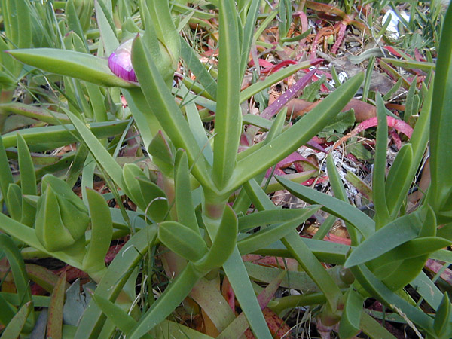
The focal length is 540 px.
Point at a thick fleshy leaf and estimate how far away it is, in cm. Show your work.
Position in the image: (295, 133)
Edges: (229, 187), (363, 76)
Span in the image = sqrt((363 - 229)^2 + (187 - 76)^2) = 174 px
Physical span ≈ 8.8 cm
Distance from the camera = focal length * physical span / span in the image = 540 * 8.8 / 174 = 27.3 cm
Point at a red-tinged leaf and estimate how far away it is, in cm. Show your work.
Position in the image: (374, 123)
Edges: (334, 143), (409, 125)
Span in the image = sqrt((409 - 334)^2 + (143 - 125)^2) = 77 px
Physical span ≈ 6.6 cm
Distance from the camera = focal length * physical span / span in the image = 540 * 6.6 / 77 = 46.3 cm
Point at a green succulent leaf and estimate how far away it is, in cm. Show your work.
Position in the image: (71, 65)
Edges: (8, 51), (135, 84)
Span in the image = sqrt((135 - 8)^2 + (84 - 51)^2) = 131 px
Physical span ≈ 6.2 cm
Distance from the camera = focal length * physical span / span in the image = 540 * 6.2 / 131 = 25.6 cm
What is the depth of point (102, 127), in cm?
36.3
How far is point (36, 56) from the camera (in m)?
0.248
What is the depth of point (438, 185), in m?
0.277
